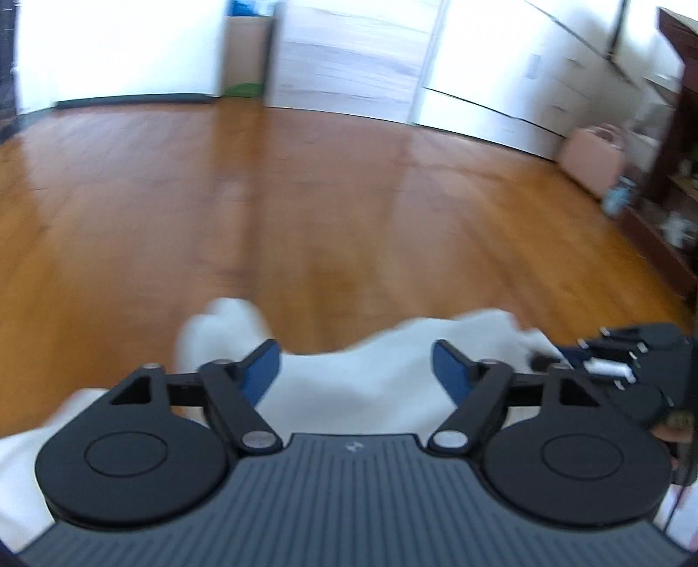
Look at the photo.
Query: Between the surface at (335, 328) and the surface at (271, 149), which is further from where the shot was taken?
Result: the surface at (271, 149)
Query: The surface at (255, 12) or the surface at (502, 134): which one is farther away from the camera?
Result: the surface at (502, 134)
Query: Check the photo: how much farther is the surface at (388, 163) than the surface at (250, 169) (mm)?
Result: around 121 mm
